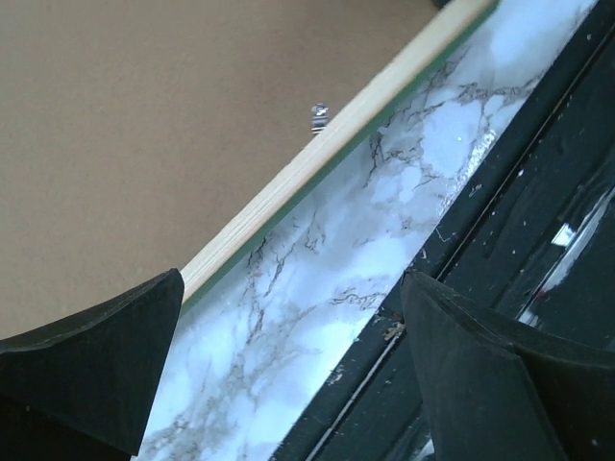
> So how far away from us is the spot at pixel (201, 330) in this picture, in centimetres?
around 29.8 cm
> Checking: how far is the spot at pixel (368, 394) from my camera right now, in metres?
around 0.291 m
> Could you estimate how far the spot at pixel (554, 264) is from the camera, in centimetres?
around 27.0 cm
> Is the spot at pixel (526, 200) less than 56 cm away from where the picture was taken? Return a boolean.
true
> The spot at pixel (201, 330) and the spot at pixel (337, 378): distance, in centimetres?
around 11.4 cm
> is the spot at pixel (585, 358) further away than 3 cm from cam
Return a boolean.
true
